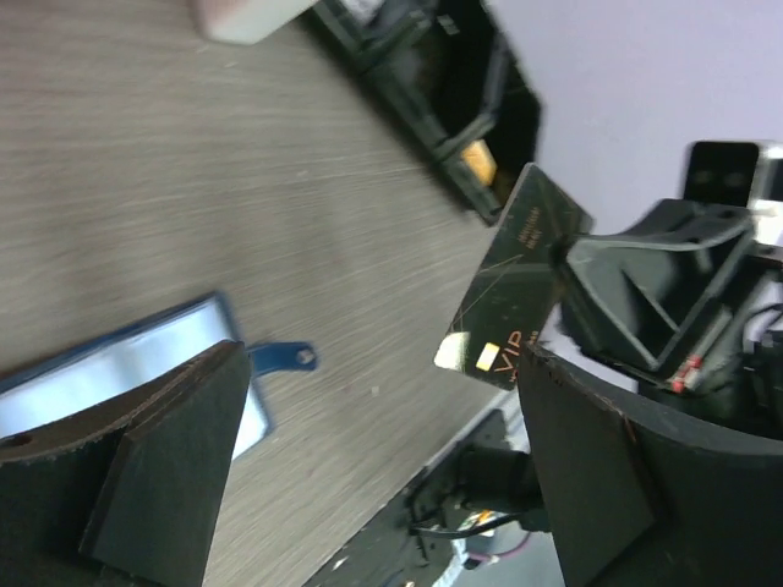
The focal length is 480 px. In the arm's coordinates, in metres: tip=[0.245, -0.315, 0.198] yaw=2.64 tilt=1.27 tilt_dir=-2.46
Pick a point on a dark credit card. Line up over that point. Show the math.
Dark credit card: pixel (509, 300)
Going straight down, the gripper lands at: (128, 373)
Gap right in the image ≈ 0.063 m
Gap up in the image ≈ 0.026 m
Image right, in the arm's axes = (cos(yaw), sin(yaw)) = (cos(2.64), sin(2.64)) = (-0.877, 0.481)
Image up, in the arm's axes = (-sin(yaw), cos(yaw)) = (-0.481, -0.877)
Move = gap right × image right + gap up × image up = 0.063 × (-0.877, 0.481) + 0.026 × (-0.481, -0.877) = (-0.068, 0.008) m
New position = tip + move = (0.245, -0.315) + (-0.068, 0.008) = (0.177, -0.307) m
Distance to move = √((-0.068)² + 0.008²) = 0.068 m
Lined up before moving (within 0.02 m)? 0.068 ≥ 0.02, so no
